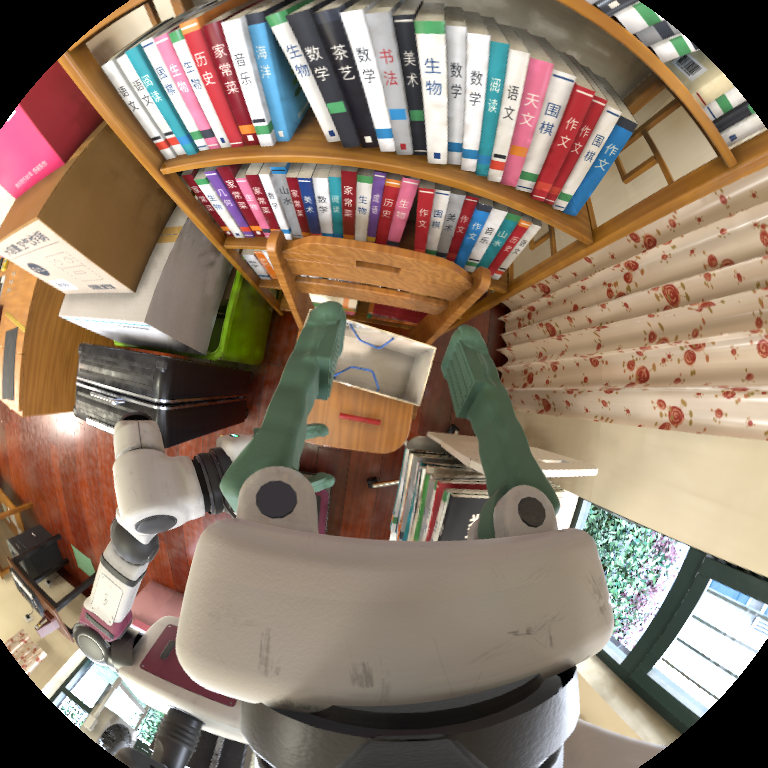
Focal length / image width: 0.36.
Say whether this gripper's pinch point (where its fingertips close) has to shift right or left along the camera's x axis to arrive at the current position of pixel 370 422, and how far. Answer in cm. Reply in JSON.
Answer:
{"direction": "left", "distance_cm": 4.5}

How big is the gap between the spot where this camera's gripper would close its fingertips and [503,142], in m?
0.310

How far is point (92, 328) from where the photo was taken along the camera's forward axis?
0.507 m

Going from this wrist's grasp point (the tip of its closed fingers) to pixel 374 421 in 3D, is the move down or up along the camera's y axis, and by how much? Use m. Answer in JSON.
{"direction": "down", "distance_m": 0.129}

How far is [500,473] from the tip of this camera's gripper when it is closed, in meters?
0.079

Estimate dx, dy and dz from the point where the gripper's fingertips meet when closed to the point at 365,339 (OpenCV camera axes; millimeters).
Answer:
(-58, -103, 631)

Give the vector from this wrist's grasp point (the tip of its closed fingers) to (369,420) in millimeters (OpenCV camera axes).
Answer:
(-48, 126, 654)

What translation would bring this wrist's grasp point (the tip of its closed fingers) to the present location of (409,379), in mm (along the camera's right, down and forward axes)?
(68, 8, 667)

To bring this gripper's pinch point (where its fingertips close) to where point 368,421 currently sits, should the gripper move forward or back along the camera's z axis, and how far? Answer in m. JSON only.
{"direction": "forward", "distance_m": 0.653}

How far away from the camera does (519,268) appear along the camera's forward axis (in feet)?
3.081

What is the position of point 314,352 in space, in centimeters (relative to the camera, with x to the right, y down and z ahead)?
(-2.5, -1.1, 9.8)

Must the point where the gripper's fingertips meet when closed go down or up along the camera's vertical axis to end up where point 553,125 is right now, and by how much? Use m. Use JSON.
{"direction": "up", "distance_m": 0.264}

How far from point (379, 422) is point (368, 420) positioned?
0.106ft

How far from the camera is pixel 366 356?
801 mm

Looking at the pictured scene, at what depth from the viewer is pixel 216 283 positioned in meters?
0.717

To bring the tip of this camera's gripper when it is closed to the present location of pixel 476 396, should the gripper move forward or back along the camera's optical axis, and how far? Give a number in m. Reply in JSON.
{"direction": "back", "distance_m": 0.026}

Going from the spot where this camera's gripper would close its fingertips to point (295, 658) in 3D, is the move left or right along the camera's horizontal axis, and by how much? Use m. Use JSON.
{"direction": "left", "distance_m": 0.019}

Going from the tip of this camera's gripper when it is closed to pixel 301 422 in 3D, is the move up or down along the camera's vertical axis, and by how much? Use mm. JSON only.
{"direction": "down", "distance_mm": 33}
